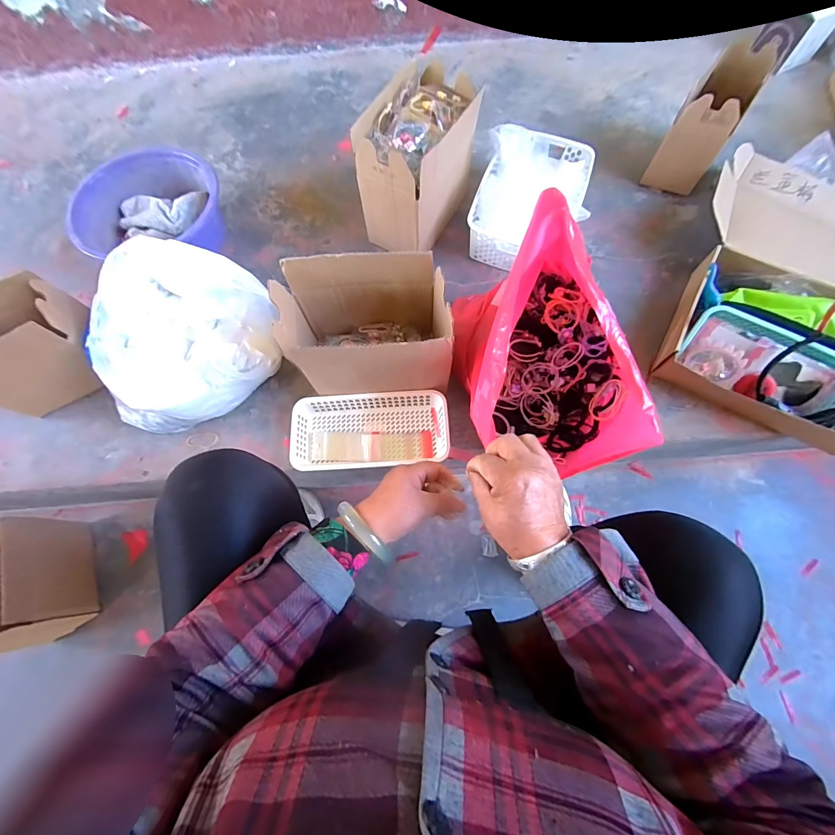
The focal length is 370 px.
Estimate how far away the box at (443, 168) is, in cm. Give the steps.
Opposite edges: (431, 62), (398, 251)
Actual size ≈ 37.5 cm
Size in the image = √((431 - 398)² + (251 - 62)²) = 192 px
Depth = focal length × actual size / size in the image = 370 × 37.5 / 192 = 72.3 cm
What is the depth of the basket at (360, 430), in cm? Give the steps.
Opposite edges: (290, 435), (449, 425)
Actual size ≈ 28.0 cm
Size in the image = √((449 - 290)² + (435 - 425)²) = 159 px
Depth = focal length × actual size / size in the image = 370 × 28.0 / 159 = 65.2 cm
